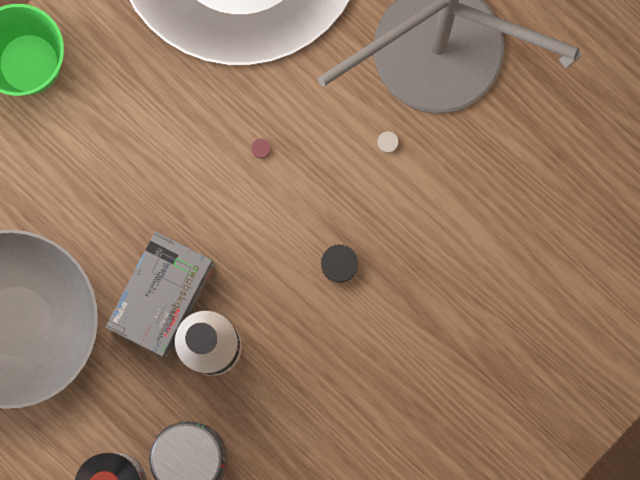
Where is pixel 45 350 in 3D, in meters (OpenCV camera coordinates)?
(-0.280, 0.113, 2.881)

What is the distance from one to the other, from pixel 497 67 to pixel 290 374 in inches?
14.91

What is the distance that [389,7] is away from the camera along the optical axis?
9.505 feet

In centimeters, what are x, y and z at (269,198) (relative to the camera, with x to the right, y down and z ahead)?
(-5.2, -4.3, 289.6)

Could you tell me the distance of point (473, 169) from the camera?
2897 millimetres

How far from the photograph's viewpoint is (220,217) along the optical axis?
9.499 feet

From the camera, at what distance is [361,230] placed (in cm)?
289.3

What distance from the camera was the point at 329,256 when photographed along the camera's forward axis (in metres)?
2.86

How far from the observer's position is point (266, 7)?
2906 mm

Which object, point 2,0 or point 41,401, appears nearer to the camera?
point 41,401

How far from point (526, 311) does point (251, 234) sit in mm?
292

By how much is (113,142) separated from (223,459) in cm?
35.5

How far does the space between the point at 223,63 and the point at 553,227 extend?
377 mm

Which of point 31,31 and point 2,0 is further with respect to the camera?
point 2,0

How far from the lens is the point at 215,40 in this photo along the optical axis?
2894mm

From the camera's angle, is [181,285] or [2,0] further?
[2,0]

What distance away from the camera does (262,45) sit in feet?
9.49
